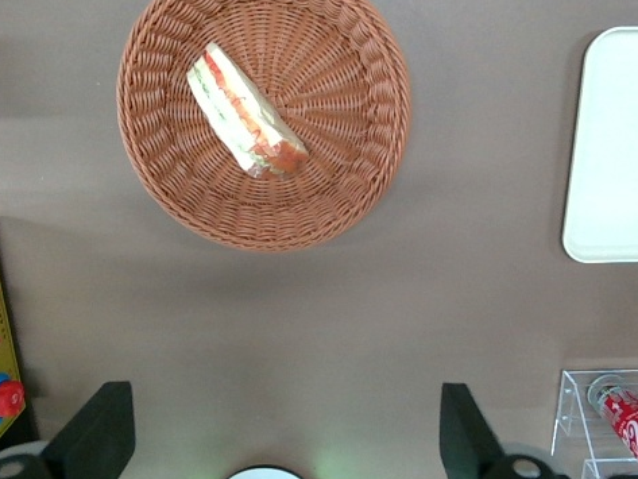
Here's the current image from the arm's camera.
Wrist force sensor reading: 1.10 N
From where this photo was taken, how far away is the basket near 354,54? -> Looks like 54.3 cm.
Which is closer to where the photo was taken from, the surface at 236,81 or the surface at 256,293? -> I'd say the surface at 236,81.
I need to know: is the sandwich near 243,112 nearer the camera than the surface at 173,401 is? -> yes
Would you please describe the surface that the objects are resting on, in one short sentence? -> The objects are on a smooth, plain grey surface.
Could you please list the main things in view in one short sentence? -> I can see a sandwich in a woven basket, a white tray, a red can in a clear holder, part of a yellow object with a red piece at the left edge, and dark gripper fingers.
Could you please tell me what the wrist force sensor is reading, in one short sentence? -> The wrist force sensor is reading 1.10 N.
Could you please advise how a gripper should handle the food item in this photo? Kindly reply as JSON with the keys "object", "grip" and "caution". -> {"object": "sandwich", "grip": "close gently across its narrow sides", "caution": "avoid squeezing hard, as it is soft and the filling could be pushed out"}
